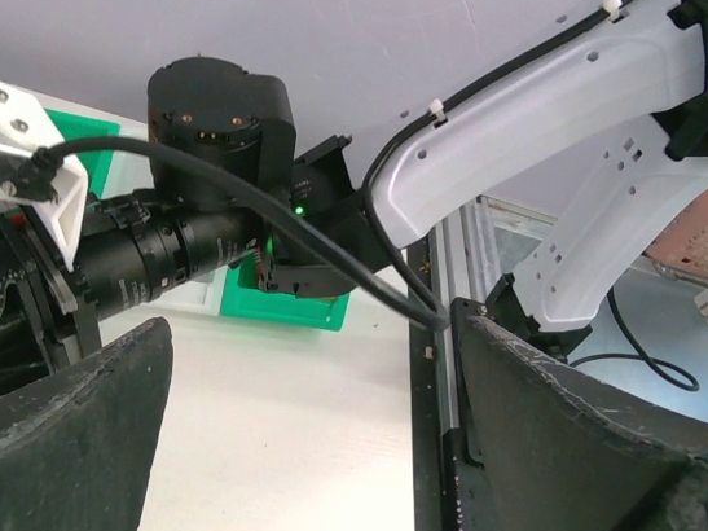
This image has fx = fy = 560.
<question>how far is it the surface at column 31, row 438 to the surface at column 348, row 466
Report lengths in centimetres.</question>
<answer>About 45.1 centimetres</answer>
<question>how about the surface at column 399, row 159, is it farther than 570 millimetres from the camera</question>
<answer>No</answer>
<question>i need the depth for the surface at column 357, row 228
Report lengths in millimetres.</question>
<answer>About 316 millimetres</answer>
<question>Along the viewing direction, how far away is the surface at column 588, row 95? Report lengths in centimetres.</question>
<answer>About 29.2 centimetres</answer>
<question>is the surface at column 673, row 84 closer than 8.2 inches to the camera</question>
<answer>No</answer>
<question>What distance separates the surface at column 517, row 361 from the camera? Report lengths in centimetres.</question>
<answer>About 11.0 centimetres</answer>
